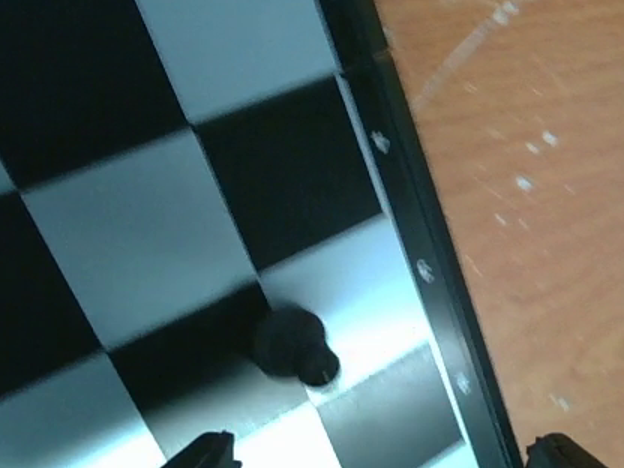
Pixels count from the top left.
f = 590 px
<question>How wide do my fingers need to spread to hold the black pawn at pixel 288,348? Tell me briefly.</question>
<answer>Approximately 1.4 cm.</answer>
